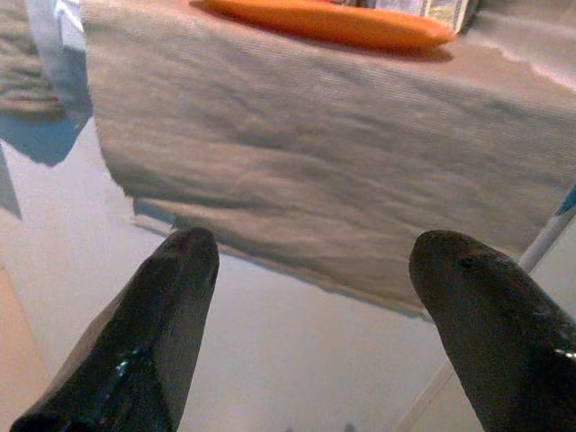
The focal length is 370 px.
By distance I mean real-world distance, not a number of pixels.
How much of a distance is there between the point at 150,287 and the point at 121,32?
240 millimetres

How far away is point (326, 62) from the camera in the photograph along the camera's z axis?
22.3 centimetres

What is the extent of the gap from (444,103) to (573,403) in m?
0.19

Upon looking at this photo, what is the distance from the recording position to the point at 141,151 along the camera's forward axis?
0.939ft

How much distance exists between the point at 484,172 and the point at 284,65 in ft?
0.47

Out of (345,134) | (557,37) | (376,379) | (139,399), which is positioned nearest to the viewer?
(139,399)

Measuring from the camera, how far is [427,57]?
25.4cm

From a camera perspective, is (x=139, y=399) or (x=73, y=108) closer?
(x=139, y=399)

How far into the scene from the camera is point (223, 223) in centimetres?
31.4

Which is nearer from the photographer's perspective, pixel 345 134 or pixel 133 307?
pixel 133 307

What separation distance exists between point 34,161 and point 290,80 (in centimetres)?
28.5

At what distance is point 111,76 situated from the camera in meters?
0.26

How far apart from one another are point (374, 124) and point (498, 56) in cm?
19.0

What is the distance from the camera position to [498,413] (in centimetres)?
6.8

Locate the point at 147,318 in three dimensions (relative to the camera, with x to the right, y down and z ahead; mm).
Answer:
(-25, 19, 63)

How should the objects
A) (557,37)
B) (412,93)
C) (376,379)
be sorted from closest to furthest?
(412,93), (557,37), (376,379)

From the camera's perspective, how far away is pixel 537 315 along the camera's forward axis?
0.203 ft

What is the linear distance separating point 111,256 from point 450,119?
0.36 m

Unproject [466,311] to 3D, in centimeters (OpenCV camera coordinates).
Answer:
(3.8, 2.1, 7.7)

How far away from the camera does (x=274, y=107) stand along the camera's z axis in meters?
0.24

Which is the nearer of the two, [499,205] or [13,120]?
[499,205]

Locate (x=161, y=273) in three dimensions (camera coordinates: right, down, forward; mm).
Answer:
(-26, 13, 73)

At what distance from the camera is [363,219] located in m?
0.28
